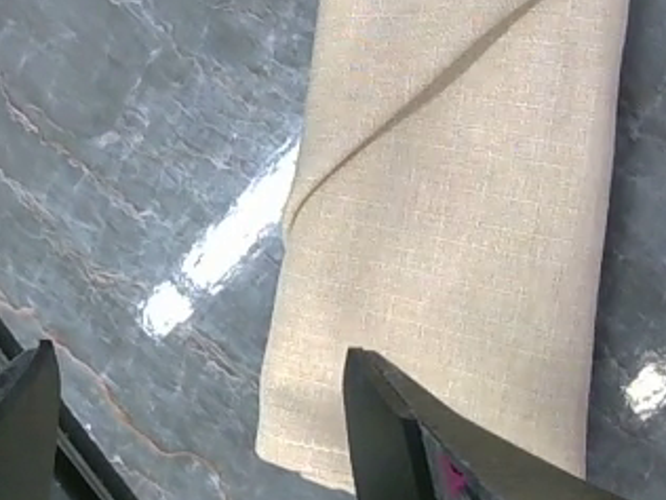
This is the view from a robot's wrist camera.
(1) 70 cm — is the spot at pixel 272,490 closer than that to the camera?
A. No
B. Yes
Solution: B
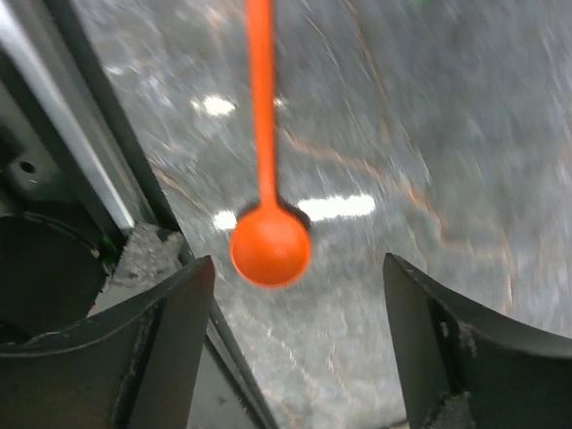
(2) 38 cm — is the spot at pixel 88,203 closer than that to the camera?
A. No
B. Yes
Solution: B
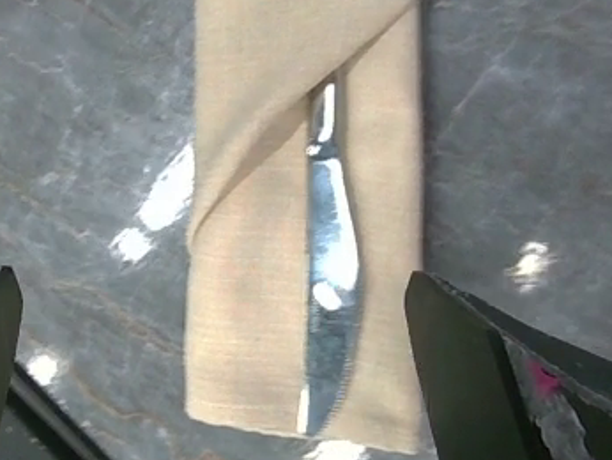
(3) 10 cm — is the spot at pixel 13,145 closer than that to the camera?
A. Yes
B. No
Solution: B
